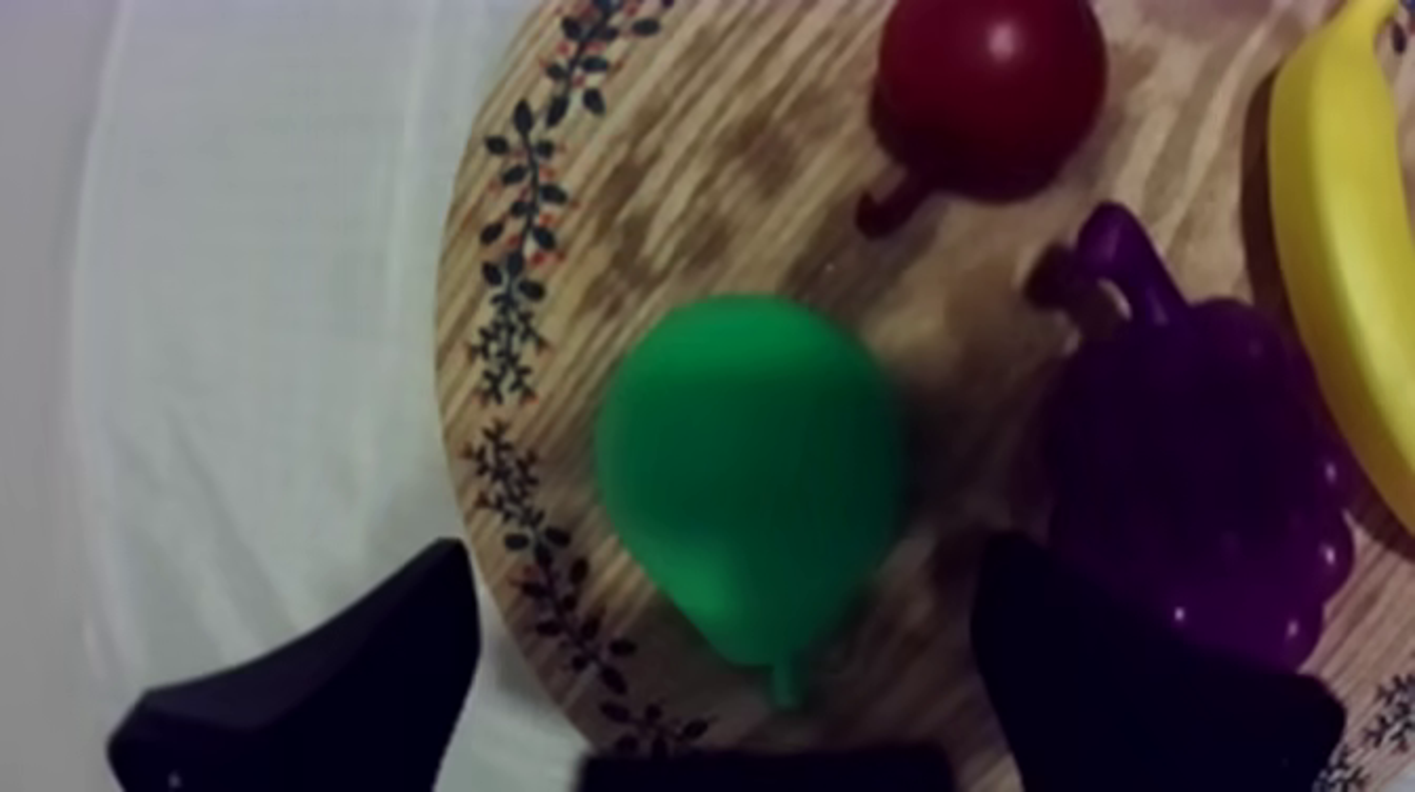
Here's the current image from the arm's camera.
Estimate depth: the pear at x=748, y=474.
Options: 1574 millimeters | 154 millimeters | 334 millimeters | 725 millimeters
154 millimeters
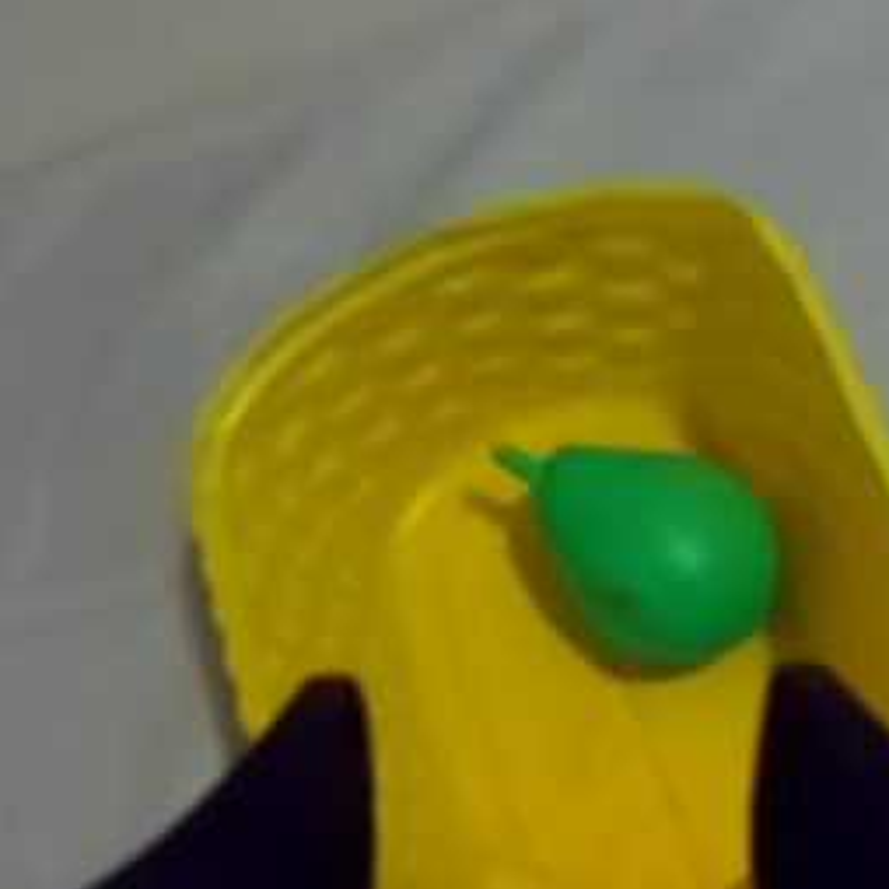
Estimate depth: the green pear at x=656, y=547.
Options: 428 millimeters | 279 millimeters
428 millimeters
